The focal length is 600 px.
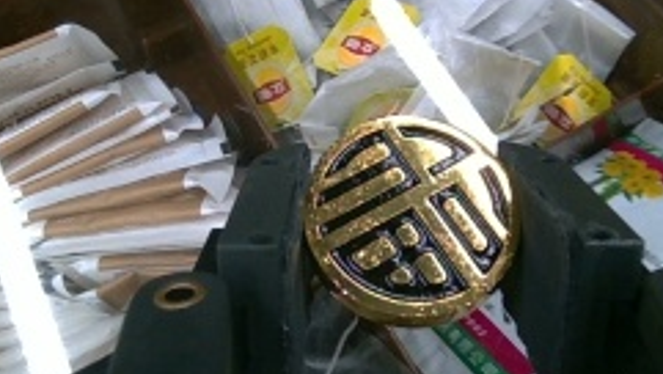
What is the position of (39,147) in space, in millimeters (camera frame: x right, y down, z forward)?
(-89, -12, 185)

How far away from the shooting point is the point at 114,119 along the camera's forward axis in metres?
0.188

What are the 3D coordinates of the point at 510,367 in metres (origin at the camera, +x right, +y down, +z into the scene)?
(0.044, 0.044, 0.149)

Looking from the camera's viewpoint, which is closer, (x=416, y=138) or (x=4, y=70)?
(x=416, y=138)

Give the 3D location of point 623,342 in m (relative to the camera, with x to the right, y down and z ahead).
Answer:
(0.037, 0.019, 0.075)

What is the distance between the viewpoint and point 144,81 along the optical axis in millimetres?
215

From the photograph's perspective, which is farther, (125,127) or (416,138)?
(125,127)

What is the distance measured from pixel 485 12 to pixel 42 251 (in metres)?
0.147

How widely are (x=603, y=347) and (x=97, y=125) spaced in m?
0.160

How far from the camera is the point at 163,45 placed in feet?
0.728

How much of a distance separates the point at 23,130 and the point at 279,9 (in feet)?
0.287

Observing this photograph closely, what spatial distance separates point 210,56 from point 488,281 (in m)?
0.137

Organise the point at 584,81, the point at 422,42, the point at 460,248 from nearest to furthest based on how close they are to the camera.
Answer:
the point at 460,248 → the point at 422,42 → the point at 584,81

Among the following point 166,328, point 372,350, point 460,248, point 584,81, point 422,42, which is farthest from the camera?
point 584,81

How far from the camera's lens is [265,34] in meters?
0.195

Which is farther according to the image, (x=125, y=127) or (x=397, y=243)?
(x=125, y=127)

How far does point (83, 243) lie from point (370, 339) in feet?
0.257

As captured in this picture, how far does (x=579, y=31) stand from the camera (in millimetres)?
196

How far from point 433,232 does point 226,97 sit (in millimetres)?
117

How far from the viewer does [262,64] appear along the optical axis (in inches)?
7.78

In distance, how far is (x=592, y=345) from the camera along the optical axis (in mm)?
75

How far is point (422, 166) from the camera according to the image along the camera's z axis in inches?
3.79

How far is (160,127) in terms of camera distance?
7.42 inches
